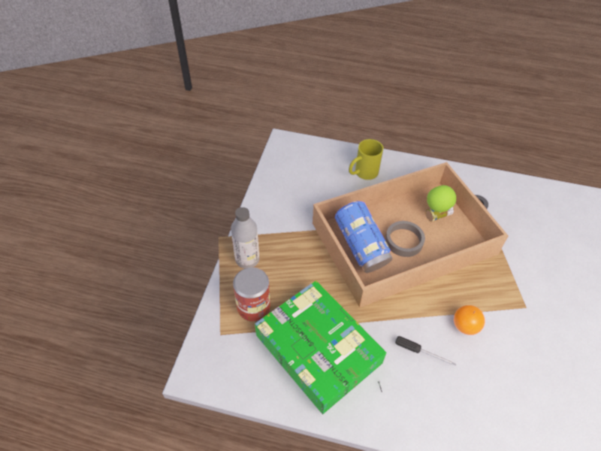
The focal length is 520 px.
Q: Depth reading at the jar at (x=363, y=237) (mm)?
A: 1153 millimetres
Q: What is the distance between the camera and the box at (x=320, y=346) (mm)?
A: 1043 millimetres
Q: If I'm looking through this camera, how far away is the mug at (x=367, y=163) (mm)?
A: 1356 millimetres
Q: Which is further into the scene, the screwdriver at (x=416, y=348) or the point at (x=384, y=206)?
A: the point at (x=384, y=206)
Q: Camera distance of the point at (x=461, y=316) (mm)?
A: 1099 millimetres
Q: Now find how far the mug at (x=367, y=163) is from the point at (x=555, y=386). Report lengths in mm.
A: 670 millimetres
